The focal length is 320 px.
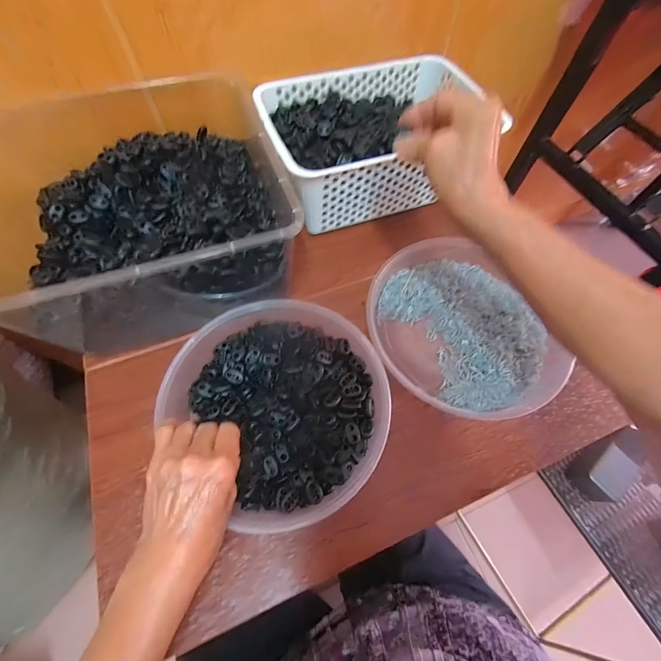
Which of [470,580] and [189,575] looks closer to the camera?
[189,575]

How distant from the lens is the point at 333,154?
41.0cm

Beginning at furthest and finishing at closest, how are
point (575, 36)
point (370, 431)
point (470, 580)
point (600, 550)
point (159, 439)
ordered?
point (575, 36), point (600, 550), point (470, 580), point (370, 431), point (159, 439)

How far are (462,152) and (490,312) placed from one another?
22.8 cm

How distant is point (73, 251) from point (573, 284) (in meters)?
0.483

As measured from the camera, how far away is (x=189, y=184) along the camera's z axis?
0.388 m

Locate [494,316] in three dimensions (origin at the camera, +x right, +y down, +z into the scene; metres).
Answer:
(0.210, -0.018, 0.404)

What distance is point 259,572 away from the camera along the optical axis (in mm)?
289

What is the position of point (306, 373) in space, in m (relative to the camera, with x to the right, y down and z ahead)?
(-0.025, 0.045, 0.329)

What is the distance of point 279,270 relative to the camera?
35.2 centimetres

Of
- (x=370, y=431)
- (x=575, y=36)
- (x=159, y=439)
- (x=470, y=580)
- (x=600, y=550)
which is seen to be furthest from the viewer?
(x=575, y=36)

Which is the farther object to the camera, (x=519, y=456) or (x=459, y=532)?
(x=459, y=532)

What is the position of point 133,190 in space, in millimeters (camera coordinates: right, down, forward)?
(-233, -165, 374)

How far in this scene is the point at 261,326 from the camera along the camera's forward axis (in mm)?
379

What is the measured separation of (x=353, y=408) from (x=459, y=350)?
158 mm

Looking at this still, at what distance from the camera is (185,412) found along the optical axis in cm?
34.5

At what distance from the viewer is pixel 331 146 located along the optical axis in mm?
421

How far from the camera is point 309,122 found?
0.441m

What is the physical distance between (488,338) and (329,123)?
35.9 centimetres

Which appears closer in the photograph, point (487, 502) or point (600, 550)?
point (600, 550)

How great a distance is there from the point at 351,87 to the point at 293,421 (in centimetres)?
49.4

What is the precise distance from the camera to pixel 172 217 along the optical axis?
379 mm

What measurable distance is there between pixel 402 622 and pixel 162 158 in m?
0.553
